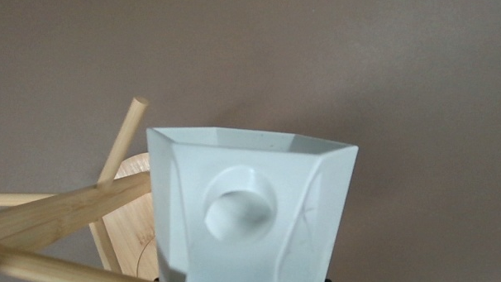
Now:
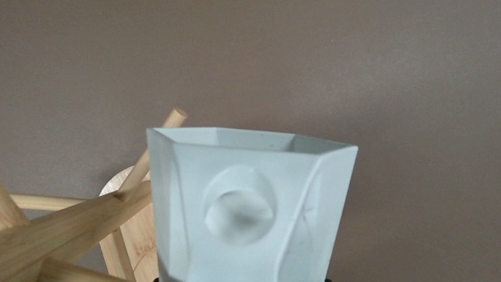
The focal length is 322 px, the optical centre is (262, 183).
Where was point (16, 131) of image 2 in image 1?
[15, 137]
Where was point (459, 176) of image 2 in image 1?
[463, 138]
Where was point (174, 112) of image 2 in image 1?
[134, 100]
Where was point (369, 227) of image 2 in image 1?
[370, 199]
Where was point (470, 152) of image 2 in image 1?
[474, 111]
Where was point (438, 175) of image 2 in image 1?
[440, 139]
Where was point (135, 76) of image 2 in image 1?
[118, 71]
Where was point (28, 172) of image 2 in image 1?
[31, 174]
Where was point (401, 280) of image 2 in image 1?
[408, 250]
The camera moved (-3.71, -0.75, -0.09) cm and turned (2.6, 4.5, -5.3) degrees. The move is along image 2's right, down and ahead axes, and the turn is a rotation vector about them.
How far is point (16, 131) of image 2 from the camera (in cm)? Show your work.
In image 1: (15, 137)
Lens distortion: small
Without the rotation = (15, 137) rotated by (-2.6, -4.5, 5.3) degrees = (-21, 124)
Disparity in x = -21 - 16 = -37 px
Pixels from centre = -21 - 262 = -283 px
Depth = (focal length * move right - pixels from centre * move ahead) / disparity = (322 * (-3.71) - (-283) * (-0.09)) / (-37) = (-1194.62 - 25.47) / (-37) = -1220.09 / (-37) = 33.0 cm
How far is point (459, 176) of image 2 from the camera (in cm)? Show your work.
In image 1: (463, 138)
Lens distortion: small
Without the rotation = (463, 138) rotated by (-2.6, -4.5, 5.3) degrees = (431, 171)
Disparity in x = 431 - 459 = -28 px
Pixels from centre = 431 - 262 = 169 px
Depth = (focal length * move right - pixels from centre * move ahead) / disparity = (322 * (-3.71) - 169 * (-0.09)) / (-28) = (-1194.62 - (-15.21)) / (-28) = -1179.41 / (-28) = 42.1 cm
